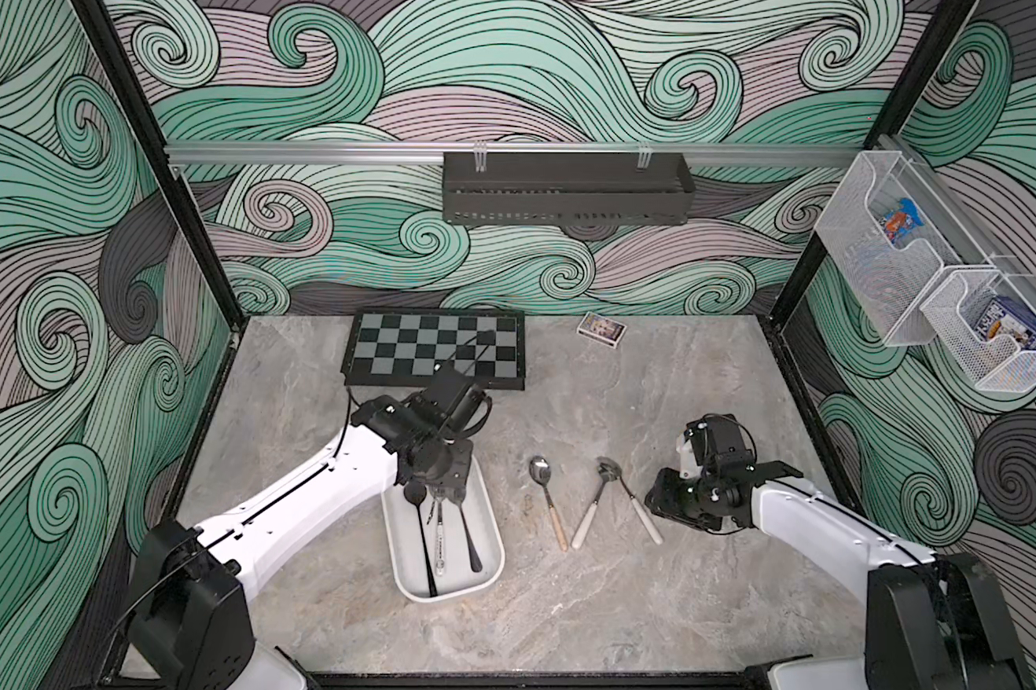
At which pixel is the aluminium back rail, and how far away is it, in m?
(516, 148), 0.959 m
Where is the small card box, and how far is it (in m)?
(608, 332), 1.199 m
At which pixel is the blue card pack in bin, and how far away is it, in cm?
(997, 314), 68.6 cm
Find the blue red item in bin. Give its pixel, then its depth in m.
(899, 224), 0.848 m
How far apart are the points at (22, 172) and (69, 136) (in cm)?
11.2
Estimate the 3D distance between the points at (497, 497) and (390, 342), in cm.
38.1
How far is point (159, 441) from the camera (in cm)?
99.6
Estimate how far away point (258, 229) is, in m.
1.112
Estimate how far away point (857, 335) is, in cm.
103.4
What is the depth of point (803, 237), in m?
1.126
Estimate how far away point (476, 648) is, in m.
0.815
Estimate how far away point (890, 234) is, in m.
0.854
